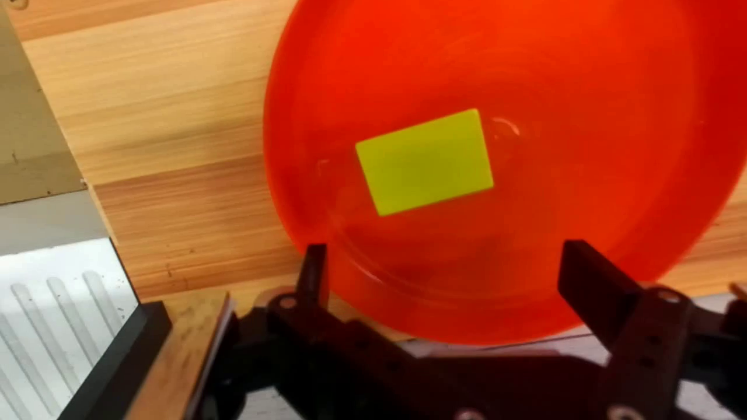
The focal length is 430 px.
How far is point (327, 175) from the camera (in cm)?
18.7
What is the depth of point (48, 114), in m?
0.276
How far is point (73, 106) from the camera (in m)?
0.177
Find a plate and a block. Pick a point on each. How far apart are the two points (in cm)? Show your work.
Plate: at (572, 146), depth ≈ 18.3 cm
Block: at (425, 162), depth ≈ 14.6 cm
Difference across the image ≈ 6.8 cm
Depth difference = 18.3 - 14.6 = 3.7 cm
Total distance = sqrt(difference across the image^2 + depth difference^2) = sqrt(6.8^2 + 3.7^2) = 7.7 cm
